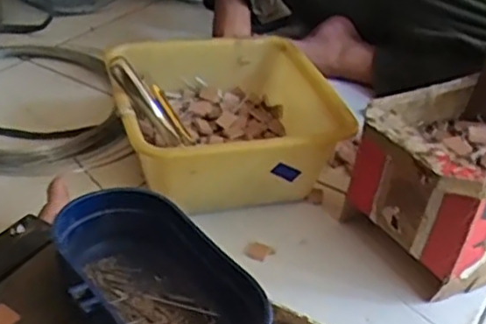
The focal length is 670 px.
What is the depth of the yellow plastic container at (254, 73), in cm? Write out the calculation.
Edge pixels: (122, 123), (358, 123)
True span ≈ 30.6 cm
Span in pixels = 358 − 122 = 236 px
Depth = focal length × true span / span in pixels = 670 × 30.6 / 236 = 86.9 cm
